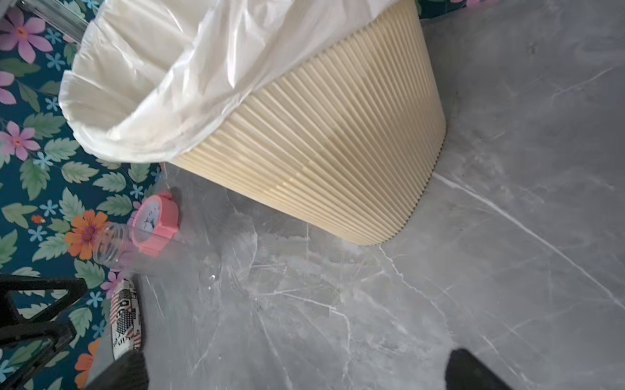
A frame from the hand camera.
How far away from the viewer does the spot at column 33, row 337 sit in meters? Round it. 0.22 m
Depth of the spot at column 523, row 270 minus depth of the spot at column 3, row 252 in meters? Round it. -0.26 m
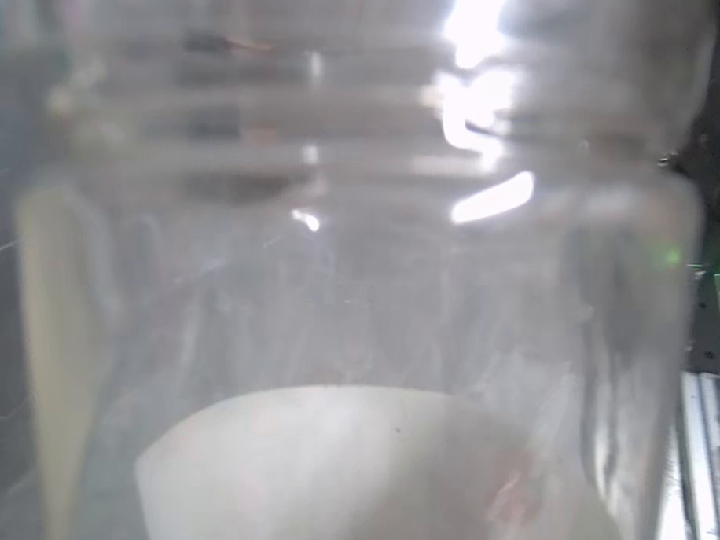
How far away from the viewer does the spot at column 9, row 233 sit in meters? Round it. 0.39 m
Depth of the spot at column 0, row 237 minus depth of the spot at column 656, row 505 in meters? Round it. 0.07 m
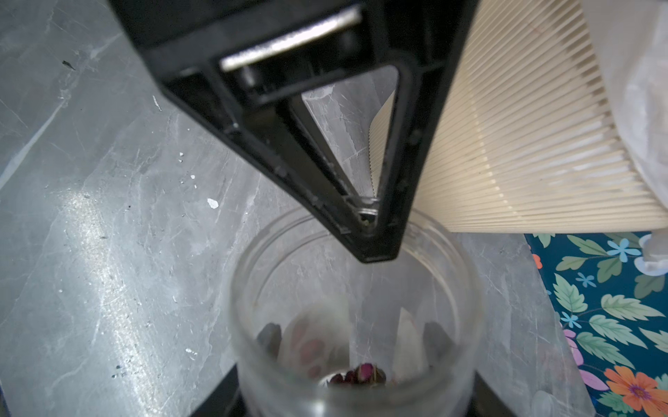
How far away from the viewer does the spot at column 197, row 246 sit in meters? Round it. 0.27 m
